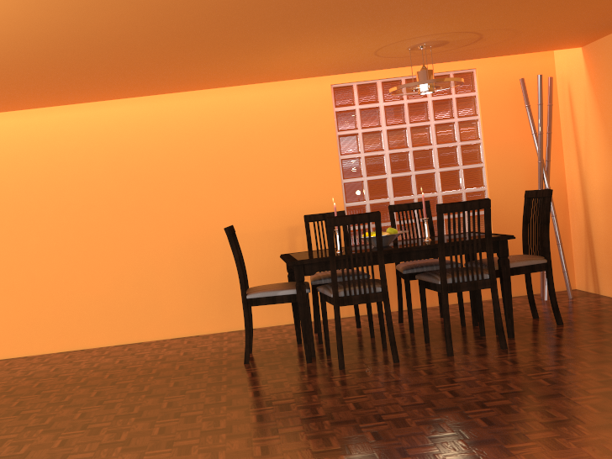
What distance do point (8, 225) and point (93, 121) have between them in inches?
38.5

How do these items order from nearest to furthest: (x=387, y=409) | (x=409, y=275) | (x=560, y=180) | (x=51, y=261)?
1. (x=387, y=409)
2. (x=409, y=275)
3. (x=51, y=261)
4. (x=560, y=180)

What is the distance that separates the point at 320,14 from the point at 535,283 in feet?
10.4

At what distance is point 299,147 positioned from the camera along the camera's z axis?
216 inches

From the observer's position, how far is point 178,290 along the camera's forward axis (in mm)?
5429

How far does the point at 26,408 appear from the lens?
3737 millimetres

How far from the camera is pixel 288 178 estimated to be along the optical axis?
549cm

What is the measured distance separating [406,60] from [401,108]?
2.36 feet

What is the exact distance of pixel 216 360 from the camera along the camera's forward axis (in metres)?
4.48

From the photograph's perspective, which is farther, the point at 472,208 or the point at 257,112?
the point at 257,112

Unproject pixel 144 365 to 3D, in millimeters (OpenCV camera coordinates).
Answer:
(-1002, 841, 4550)

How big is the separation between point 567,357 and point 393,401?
100 centimetres

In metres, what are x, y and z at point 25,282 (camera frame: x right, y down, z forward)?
(-2.04, 0.39, 5.31)

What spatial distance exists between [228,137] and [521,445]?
3.47 meters

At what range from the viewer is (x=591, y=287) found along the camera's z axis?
5.49 metres

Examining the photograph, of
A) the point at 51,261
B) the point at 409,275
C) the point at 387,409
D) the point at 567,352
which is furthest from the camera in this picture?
the point at 51,261

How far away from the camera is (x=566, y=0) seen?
3.73m

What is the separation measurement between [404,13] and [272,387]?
190 centimetres

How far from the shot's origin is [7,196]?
5.28 m

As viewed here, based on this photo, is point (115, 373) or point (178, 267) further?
point (178, 267)

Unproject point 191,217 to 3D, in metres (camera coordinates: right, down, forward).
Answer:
(-0.84, -0.09, 5.42)

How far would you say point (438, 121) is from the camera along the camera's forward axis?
5614 mm

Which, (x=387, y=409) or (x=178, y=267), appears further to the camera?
(x=178, y=267)
